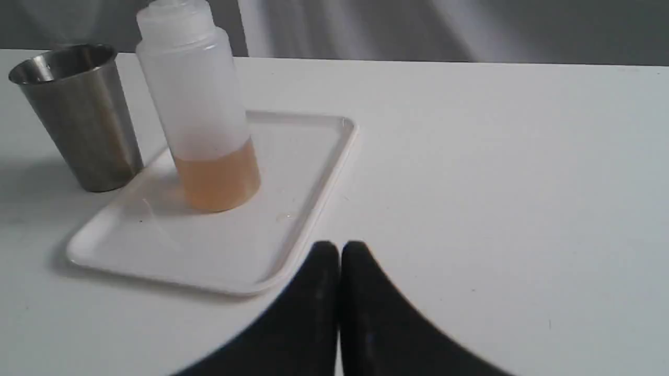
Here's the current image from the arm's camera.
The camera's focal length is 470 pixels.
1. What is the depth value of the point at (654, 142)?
about 0.467 m
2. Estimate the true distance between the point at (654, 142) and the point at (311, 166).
about 0.343 m
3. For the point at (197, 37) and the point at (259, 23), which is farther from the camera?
the point at (259, 23)
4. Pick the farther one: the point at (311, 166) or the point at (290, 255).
the point at (311, 166)
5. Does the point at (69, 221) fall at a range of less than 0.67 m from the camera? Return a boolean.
true
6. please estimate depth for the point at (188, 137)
about 0.374 m
